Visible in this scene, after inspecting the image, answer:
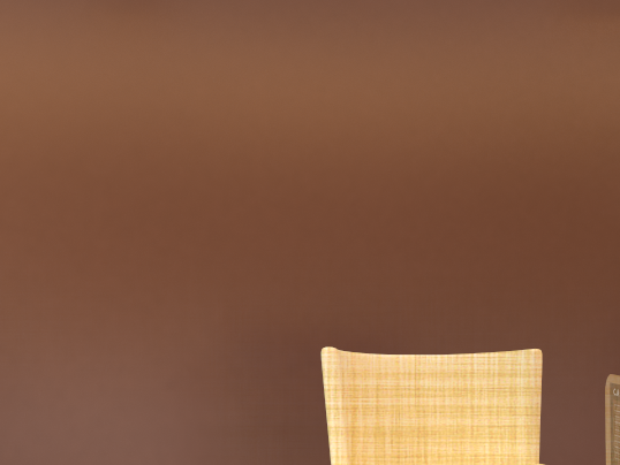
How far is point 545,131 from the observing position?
163 inches

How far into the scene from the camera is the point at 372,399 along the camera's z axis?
319cm

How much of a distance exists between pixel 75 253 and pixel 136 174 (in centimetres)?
37

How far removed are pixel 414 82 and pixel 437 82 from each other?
9 centimetres

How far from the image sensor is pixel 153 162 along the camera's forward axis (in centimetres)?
387

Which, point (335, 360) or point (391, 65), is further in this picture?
point (391, 65)

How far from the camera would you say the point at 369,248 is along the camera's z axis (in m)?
4.04

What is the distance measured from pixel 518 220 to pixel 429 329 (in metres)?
0.57

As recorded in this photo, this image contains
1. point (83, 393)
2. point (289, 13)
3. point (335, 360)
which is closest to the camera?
point (335, 360)

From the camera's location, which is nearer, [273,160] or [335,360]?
[335,360]

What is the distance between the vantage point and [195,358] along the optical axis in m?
3.88

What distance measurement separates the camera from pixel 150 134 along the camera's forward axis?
3.87m

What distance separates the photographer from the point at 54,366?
3734 millimetres

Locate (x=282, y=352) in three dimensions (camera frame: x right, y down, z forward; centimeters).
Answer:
(-11, 46, 396)

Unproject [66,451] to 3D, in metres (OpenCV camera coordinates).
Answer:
(-0.89, 0.80, 3.73)

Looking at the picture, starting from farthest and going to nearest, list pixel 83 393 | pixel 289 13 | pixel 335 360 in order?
pixel 289 13 → pixel 83 393 → pixel 335 360

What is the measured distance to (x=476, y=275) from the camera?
409cm

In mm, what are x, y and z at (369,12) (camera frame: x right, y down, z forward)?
(240, -890, 4088)

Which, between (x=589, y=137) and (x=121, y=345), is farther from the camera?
(x=589, y=137)

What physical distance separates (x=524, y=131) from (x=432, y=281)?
0.71 metres

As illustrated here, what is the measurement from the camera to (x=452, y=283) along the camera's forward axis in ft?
13.4

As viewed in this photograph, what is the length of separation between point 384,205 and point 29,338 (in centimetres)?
145

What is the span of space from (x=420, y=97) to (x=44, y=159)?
1497 mm
